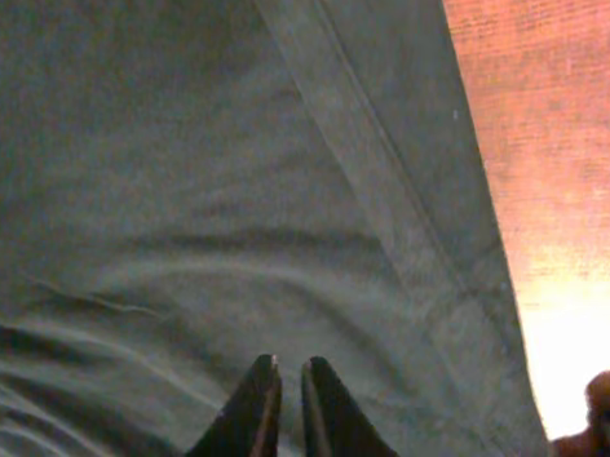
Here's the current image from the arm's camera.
Q1. Before grasping the grey garment located at (185, 199), does the gripper need to go left? Yes or no?
A1. Yes

Q2. In this picture, how far from the camera is the grey garment located at (185, 199)?
A2. ~20.6 cm

